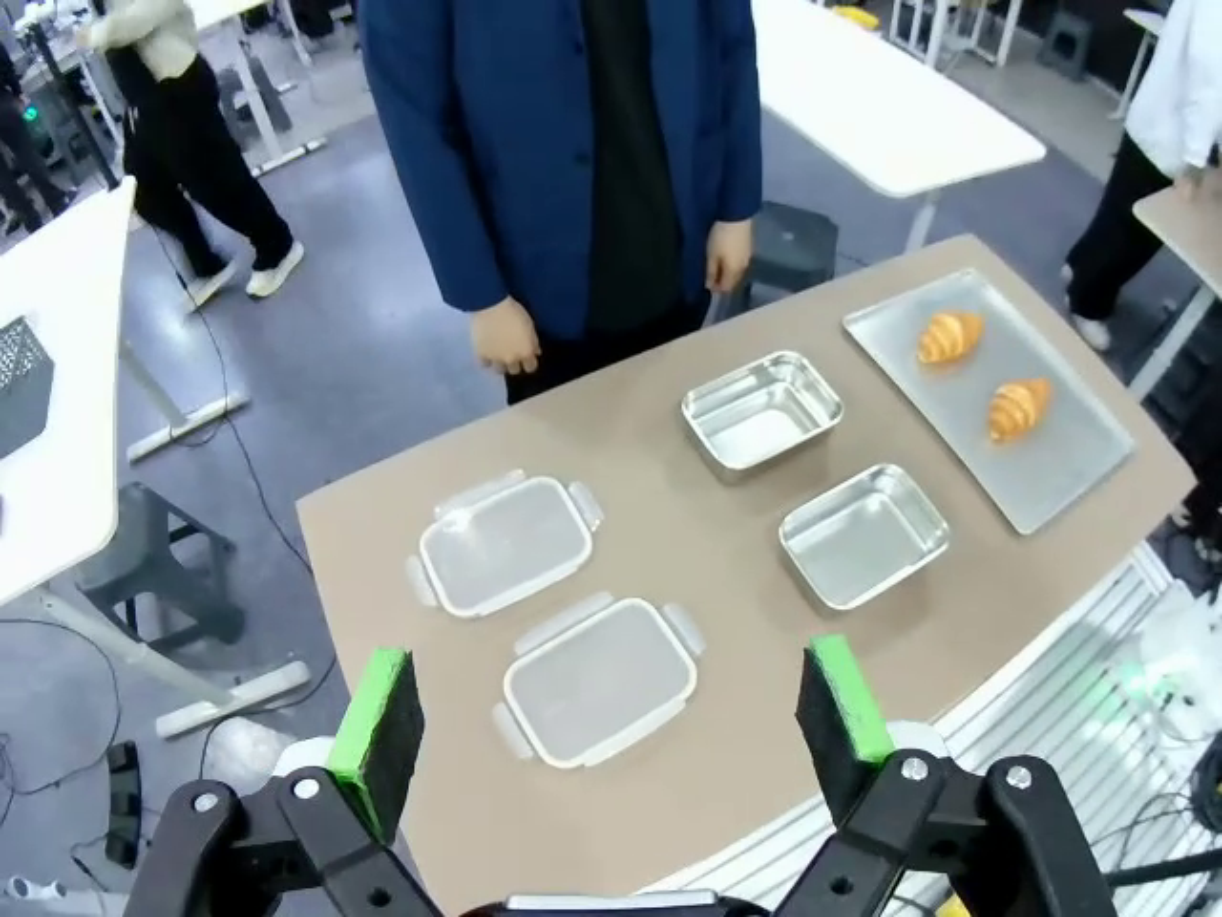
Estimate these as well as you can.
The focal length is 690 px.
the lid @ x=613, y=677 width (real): 0.196m
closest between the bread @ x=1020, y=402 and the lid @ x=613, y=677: The lid
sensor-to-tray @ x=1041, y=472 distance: 0.825m
